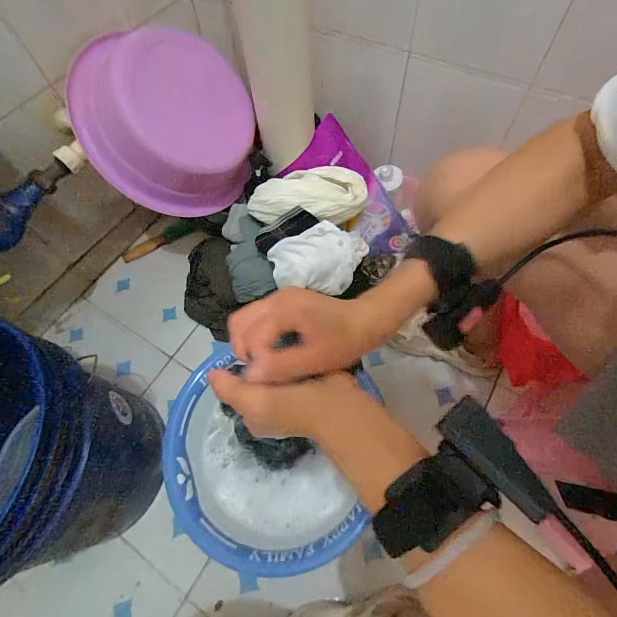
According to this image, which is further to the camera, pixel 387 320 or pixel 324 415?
pixel 387 320

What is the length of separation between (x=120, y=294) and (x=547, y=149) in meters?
0.844

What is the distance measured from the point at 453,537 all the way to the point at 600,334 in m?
0.298

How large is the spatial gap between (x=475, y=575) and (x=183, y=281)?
0.784 m

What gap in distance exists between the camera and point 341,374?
0.260 metres

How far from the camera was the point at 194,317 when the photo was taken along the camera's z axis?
0.809 m

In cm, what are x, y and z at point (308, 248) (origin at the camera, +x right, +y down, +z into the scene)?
(0.0, -10.5, 62.9)

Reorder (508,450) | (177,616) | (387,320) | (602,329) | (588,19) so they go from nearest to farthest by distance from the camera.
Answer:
(508,450) < (387,320) < (602,329) < (588,19) < (177,616)

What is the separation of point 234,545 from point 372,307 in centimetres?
45.6

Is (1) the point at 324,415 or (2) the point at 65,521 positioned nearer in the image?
(1) the point at 324,415

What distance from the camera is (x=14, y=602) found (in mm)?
633

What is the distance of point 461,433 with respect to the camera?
0.731ft

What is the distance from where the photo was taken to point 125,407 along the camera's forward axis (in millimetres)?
566

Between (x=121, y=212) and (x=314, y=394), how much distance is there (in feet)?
2.464

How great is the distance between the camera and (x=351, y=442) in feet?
0.725

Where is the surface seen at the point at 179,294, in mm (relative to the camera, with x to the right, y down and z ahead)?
(-298, -33, 829)

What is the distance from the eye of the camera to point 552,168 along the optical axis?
268mm

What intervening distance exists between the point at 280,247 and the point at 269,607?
1.928ft

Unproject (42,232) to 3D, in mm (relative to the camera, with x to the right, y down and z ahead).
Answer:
(-543, -156, 732)

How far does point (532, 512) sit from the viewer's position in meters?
0.193

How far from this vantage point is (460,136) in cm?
67.5

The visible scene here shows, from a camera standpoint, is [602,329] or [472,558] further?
[602,329]

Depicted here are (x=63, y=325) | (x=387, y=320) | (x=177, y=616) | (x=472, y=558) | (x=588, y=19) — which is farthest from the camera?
(x=63, y=325)
